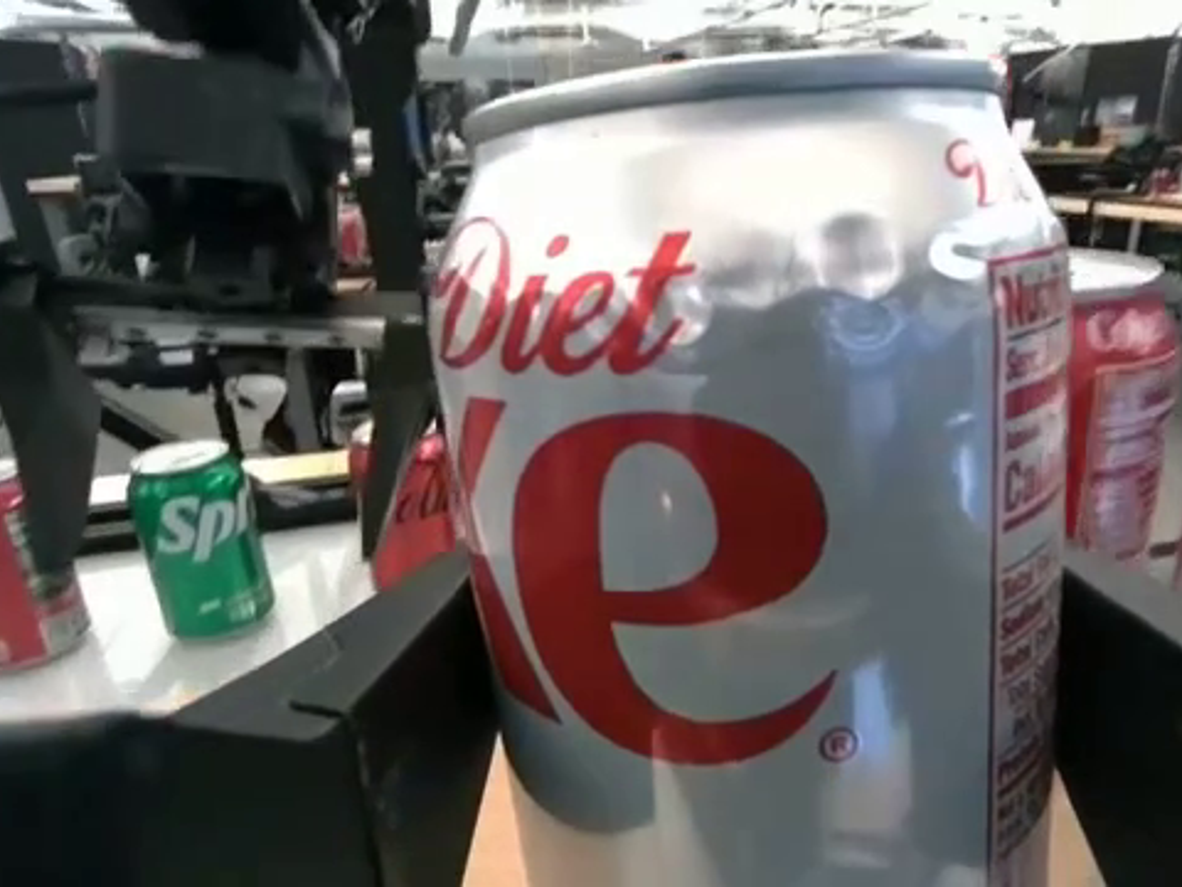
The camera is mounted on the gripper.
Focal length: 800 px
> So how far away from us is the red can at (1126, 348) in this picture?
around 16 cm
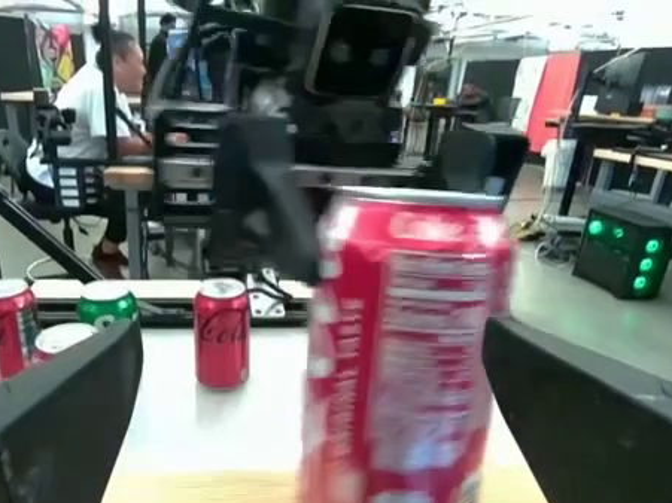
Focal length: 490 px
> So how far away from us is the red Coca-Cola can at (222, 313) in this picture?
around 55 cm
